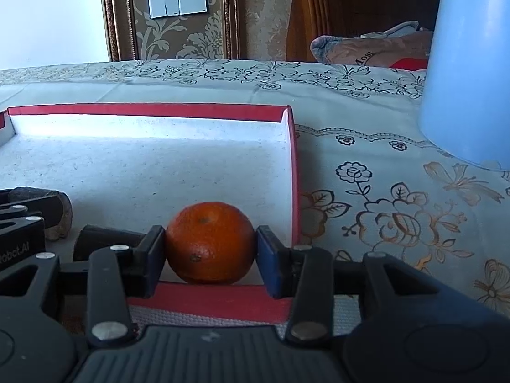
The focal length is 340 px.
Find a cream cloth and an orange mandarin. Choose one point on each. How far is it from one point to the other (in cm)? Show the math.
Cream cloth: pixel (425, 226), depth ≈ 19.4 cm
Orange mandarin: pixel (209, 242), depth ≈ 12.6 cm
Gap across the image ≈ 14.8 cm
Depth gap = 19.4 - 12.6 = 6.8 cm
Straight-line distance = √(gap across the image² + depth gap²) = √(14.8² + 6.8²) = 16.3 cm
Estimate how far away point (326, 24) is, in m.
1.077
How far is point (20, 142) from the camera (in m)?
0.343
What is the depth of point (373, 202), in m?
0.225
